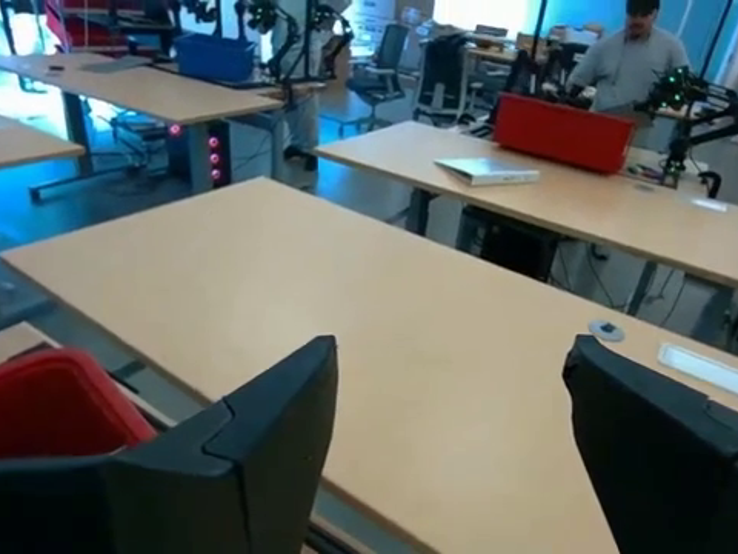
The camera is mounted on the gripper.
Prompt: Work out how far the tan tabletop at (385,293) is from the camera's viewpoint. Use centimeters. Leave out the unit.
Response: 109.4

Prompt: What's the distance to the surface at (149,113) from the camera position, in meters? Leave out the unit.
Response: 2.608

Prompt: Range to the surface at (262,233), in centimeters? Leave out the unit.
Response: 130.4

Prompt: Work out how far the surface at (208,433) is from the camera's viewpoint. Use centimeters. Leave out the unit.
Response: 6.7

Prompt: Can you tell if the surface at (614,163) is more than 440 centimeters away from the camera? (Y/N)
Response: N.

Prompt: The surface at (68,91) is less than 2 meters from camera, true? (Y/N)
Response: N.

